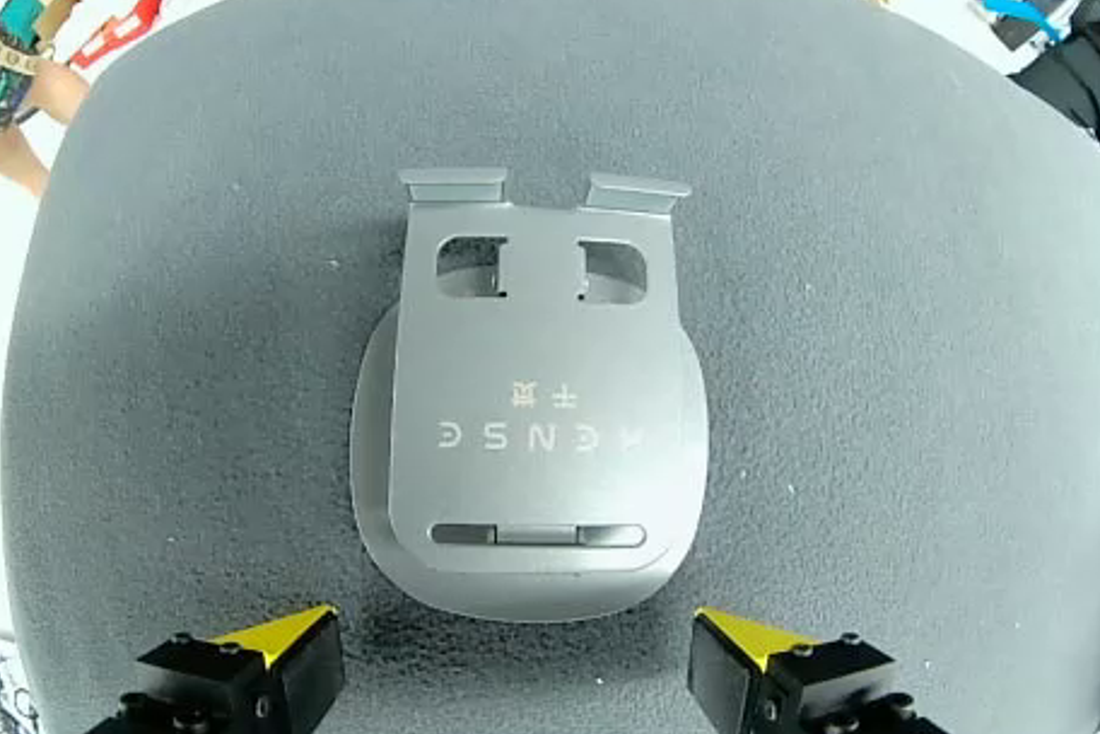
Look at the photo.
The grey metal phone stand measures 8.4 centimetres across.
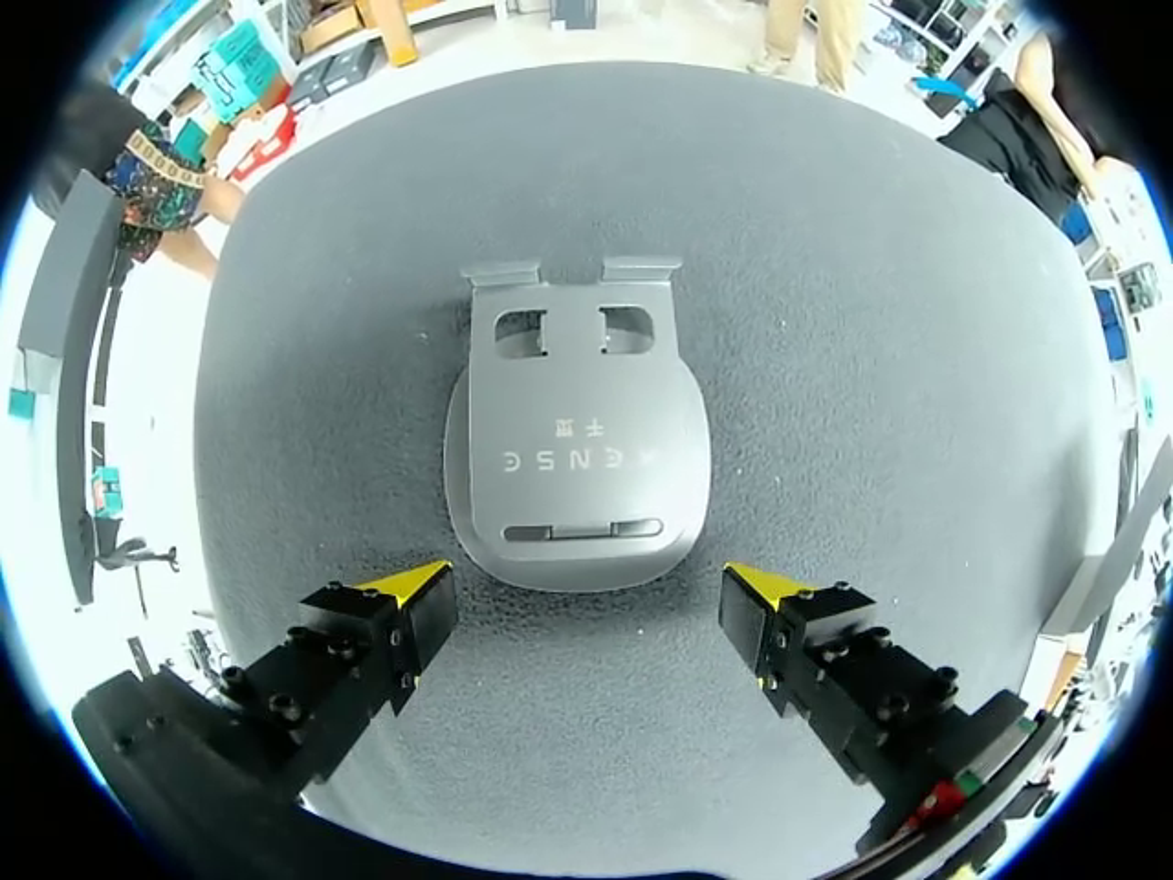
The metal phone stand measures 8.4 centimetres across.
